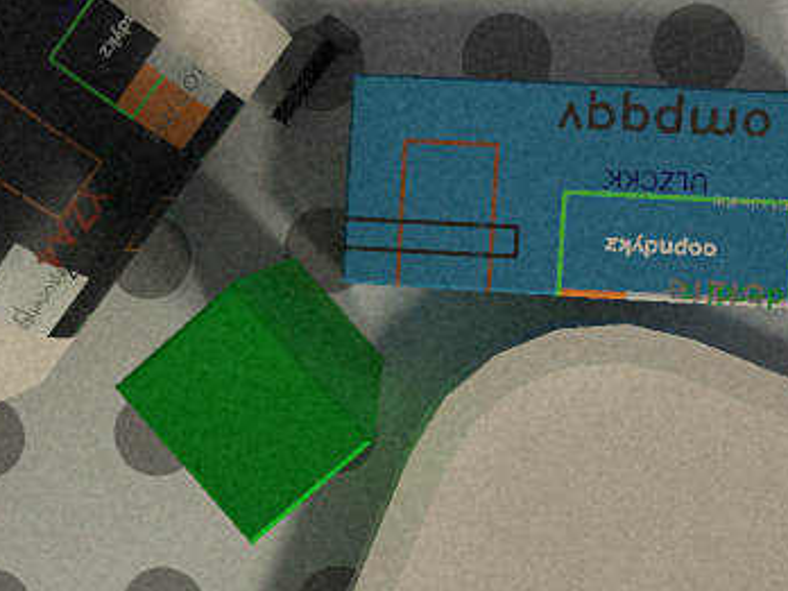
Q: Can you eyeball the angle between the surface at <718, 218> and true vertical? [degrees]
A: 90°
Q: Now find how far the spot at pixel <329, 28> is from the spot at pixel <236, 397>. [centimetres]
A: 10.0 centimetres
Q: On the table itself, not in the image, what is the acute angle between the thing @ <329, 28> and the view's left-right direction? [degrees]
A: 54°
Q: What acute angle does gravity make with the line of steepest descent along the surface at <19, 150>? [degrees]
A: 78°
